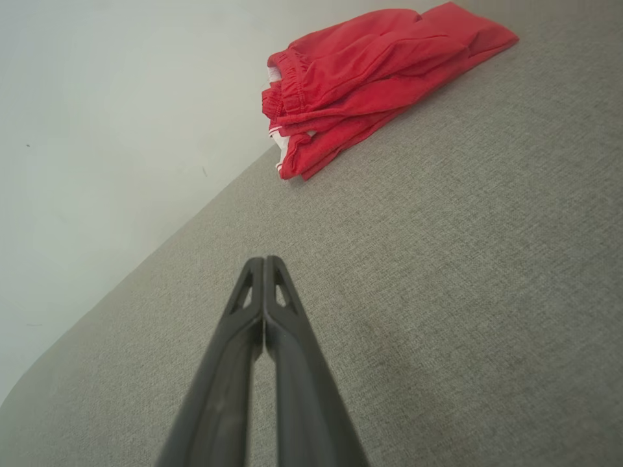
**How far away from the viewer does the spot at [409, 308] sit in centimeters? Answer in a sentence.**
The camera is 16.9 cm from the spot at [409, 308].

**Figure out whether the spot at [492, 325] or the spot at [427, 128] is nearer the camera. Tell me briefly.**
the spot at [492, 325]

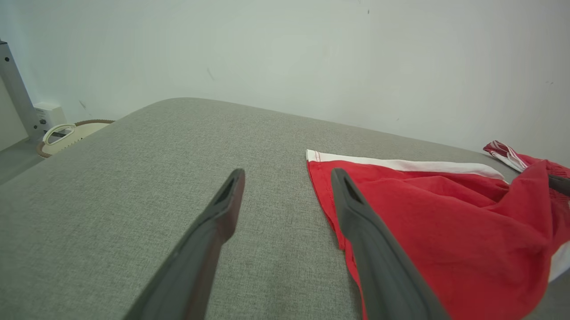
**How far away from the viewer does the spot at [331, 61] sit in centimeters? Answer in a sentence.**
The camera is 56.5 cm from the spot at [331, 61].

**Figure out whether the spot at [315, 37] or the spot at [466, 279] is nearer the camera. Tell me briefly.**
the spot at [466, 279]

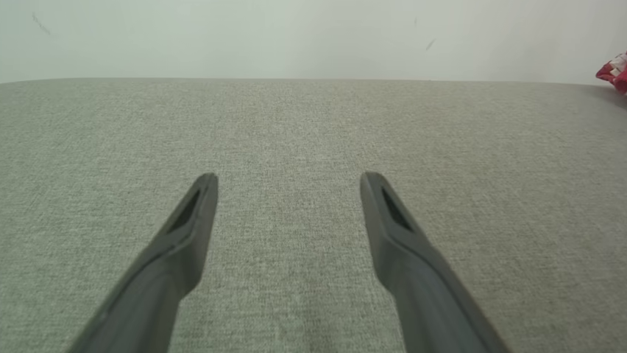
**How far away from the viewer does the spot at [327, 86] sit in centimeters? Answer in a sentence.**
The camera is 36.7 cm from the spot at [327, 86].

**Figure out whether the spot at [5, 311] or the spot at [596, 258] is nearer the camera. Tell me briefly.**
the spot at [5, 311]

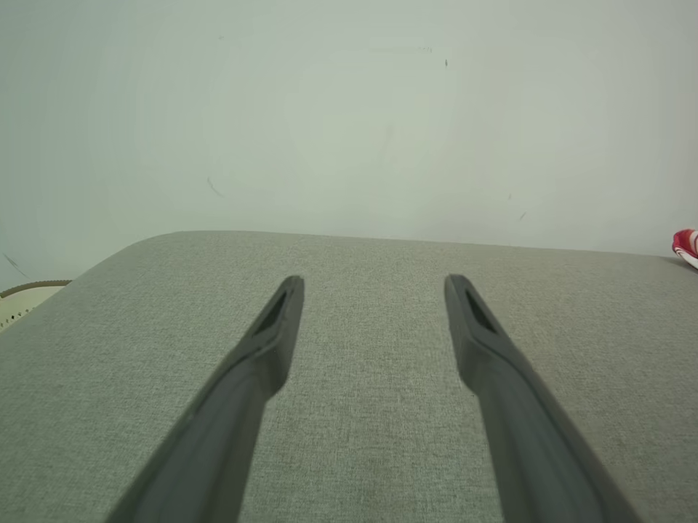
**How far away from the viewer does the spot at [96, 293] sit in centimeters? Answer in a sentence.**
The camera is 35.1 cm from the spot at [96, 293].

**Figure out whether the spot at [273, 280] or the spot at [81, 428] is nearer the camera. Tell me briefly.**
the spot at [81, 428]

